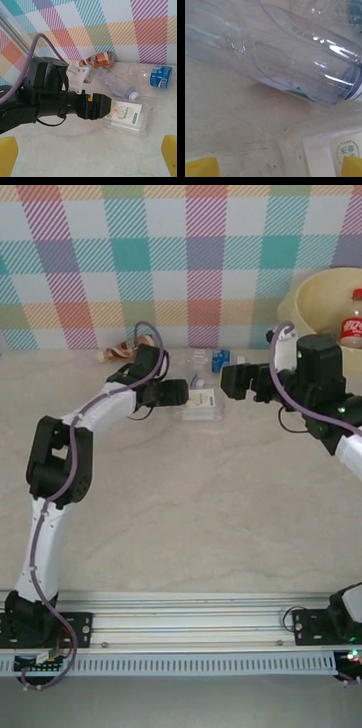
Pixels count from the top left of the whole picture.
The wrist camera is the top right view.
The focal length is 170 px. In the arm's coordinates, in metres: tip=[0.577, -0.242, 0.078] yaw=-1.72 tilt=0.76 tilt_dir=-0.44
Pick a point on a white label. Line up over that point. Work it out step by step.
White label: at (357, 148)
Going straight down, the gripper lands at: (264, 160)
Error right in the image ≈ 0.047 m
Error up in the image ≈ 0.008 m
Image right, in the arm's axes = (cos(yaw), sin(yaw)) = (cos(-1.72), sin(-1.72)) = (-0.149, -0.989)
Image up, in the arm's axes = (-sin(yaw), cos(yaw)) = (0.989, -0.149)
Move = error right × image right + error up × image up = 0.047 × (-0.149, -0.989) + 0.008 × (0.989, -0.149) = (0.001, -0.048) m
Target = tip + move = (0.577, -0.242) + (0.001, -0.048) = (0.578, -0.290) m
Length of the move = √(0.001² + (-0.048)²) = 0.048 m
Lined up to begin with (within 0.02 m)? 0.048 ≥ 0.02, so no
